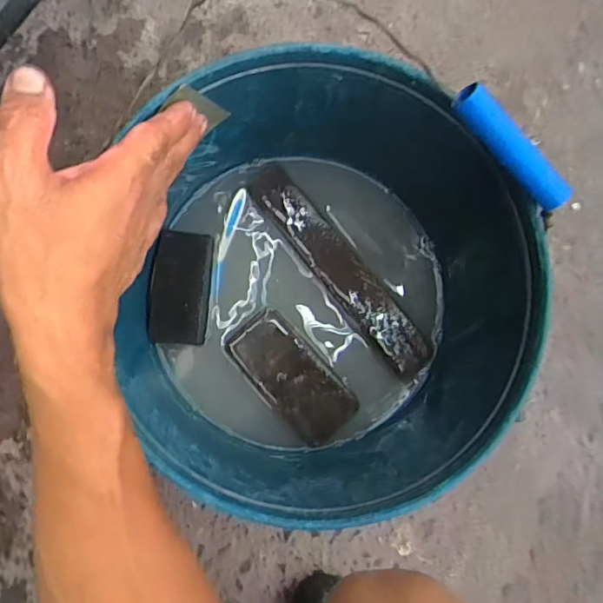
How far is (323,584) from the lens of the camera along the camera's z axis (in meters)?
0.588

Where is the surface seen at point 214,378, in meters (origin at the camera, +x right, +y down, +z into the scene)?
(-0.079, 0.069, 0.465)

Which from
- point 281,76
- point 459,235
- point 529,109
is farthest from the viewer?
point 529,109

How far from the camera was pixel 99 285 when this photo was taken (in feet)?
0.872

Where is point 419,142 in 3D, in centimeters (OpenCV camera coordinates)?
(9.5, -12.9, 41.6)

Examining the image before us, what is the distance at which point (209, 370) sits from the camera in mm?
465

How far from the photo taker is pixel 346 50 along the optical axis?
0.341m

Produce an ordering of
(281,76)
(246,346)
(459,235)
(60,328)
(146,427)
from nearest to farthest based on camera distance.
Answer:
(60,328), (146,427), (281,76), (459,235), (246,346)

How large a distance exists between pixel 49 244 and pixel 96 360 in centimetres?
6.1

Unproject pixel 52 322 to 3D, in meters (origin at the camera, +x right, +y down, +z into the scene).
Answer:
(-0.120, 0.010, 0.247)

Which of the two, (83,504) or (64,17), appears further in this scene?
(64,17)

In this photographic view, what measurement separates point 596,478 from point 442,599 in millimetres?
475

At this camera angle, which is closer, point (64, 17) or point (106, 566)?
point (106, 566)

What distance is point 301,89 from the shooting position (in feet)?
1.256

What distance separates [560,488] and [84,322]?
64.3 centimetres

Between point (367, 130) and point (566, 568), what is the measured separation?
60.6 cm

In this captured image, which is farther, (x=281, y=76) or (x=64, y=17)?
(x=64, y=17)

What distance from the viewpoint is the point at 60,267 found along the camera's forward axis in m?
0.249

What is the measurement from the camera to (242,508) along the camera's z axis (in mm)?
310

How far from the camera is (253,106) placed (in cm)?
39.3

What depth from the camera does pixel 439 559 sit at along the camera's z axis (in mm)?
636

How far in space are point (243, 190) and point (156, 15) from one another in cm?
35.5

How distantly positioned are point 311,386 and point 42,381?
0.260 m
